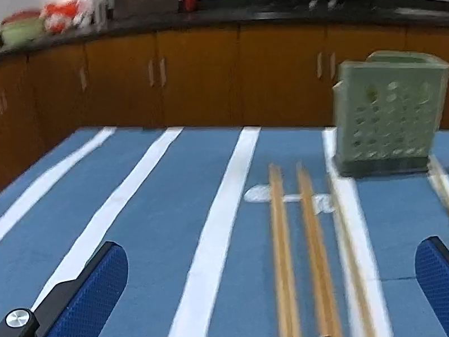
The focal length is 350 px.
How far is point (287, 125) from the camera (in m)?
1.61
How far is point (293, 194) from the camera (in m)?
0.39
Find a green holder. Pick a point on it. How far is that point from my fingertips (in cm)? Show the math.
Where the fingertips would meet: pixel (271, 233), depth ~ 13.1 cm
Green holder: pixel (388, 114), depth ~ 39.0 cm
Forward = object depth - fingertip depth = 39.0 - 13.1 = 25.9 cm
Right of the fingertips ~ 13.6 cm
Down from the fingertips ~ -6.7 cm
Total distance = sqrt(forward**2 + right**2 + down**2) = sqrt(25.9**2 + 13.6**2 + (-6.7)**2) = 30.0 cm
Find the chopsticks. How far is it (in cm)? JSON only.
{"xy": [312, 256], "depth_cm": 28.7}
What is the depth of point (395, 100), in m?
0.38
